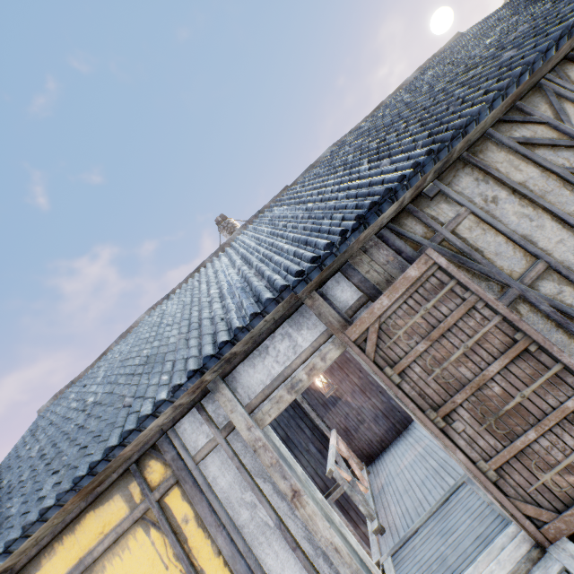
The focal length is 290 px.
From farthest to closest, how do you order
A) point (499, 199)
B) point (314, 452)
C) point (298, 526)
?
1. point (314, 452)
2. point (499, 199)
3. point (298, 526)

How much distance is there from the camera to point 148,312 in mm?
6715

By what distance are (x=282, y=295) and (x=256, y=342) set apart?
773 millimetres

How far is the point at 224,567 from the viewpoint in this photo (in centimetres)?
265

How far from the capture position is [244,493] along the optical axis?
2.79m

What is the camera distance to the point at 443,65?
5746mm

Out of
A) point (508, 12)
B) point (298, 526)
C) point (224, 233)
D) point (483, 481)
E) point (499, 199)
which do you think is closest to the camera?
point (483, 481)

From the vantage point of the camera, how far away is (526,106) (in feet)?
10.8

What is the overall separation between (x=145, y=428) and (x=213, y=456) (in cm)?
78

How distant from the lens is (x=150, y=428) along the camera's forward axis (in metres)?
2.69

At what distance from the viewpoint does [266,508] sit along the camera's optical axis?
2.69 metres

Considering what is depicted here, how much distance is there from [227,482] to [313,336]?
167 cm

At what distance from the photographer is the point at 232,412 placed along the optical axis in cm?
295

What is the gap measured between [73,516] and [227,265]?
3.64 metres

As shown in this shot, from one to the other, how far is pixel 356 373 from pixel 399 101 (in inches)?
254

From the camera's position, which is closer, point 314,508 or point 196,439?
point 314,508

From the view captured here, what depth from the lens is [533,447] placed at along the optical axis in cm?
227

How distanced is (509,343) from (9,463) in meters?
7.29

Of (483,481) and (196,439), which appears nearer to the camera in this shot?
(483,481)

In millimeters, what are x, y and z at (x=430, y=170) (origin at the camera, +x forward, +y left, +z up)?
(2832, -1420, 1146)

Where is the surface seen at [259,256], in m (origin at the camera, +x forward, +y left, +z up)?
(4.04, 0.38, 0.44)

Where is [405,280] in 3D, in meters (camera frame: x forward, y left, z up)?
(2.71, -1.12, 0.06)

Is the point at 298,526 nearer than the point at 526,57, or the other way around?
the point at 298,526
